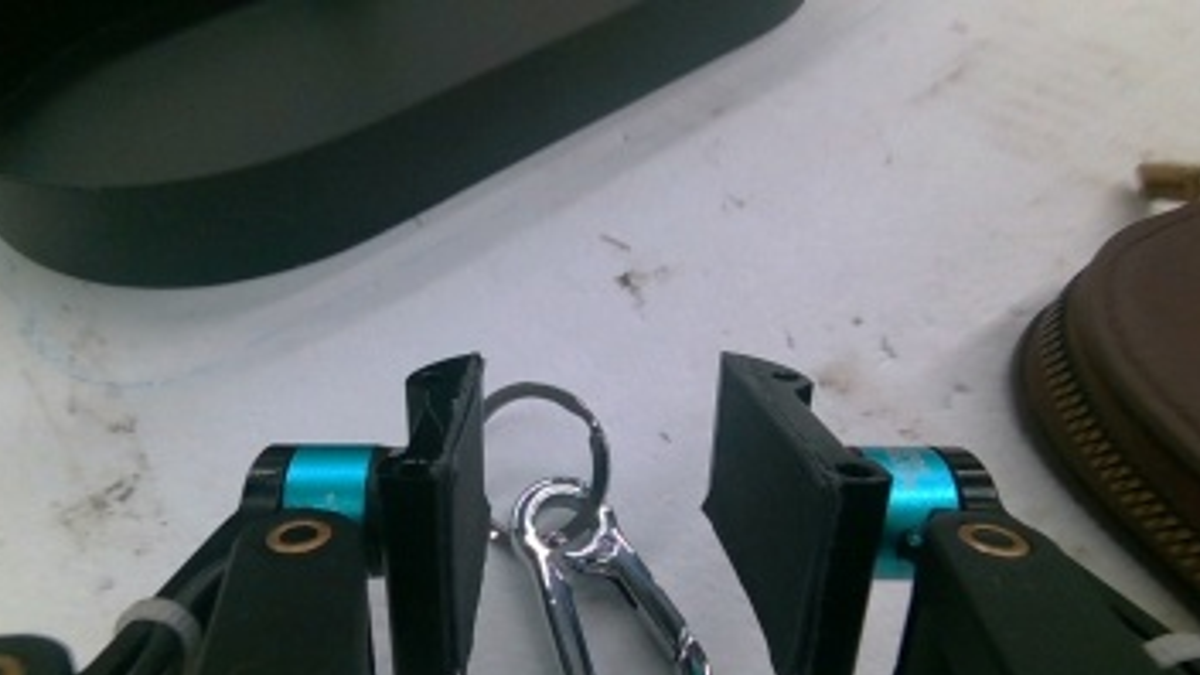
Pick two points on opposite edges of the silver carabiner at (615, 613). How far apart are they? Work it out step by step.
Actual size ≈ 1.9 cm
Edge pixels: (553, 635), (663, 597)
Size in the image = √((663 − 553)² + (635 − 597)²) = 116 px
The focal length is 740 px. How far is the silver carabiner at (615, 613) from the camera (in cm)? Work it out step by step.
Depth = focal length × actual size ÷ size in the image = 740 × 1.9 ÷ 116 = 12.1 cm
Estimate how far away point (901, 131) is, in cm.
20.7
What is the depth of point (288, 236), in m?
0.174
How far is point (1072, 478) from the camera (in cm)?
14.0
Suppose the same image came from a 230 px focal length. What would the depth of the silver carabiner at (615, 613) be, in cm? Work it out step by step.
Depth = focal length × actual size ÷ size in the image = 230 × 1.9 ÷ 116 = 3.8 cm
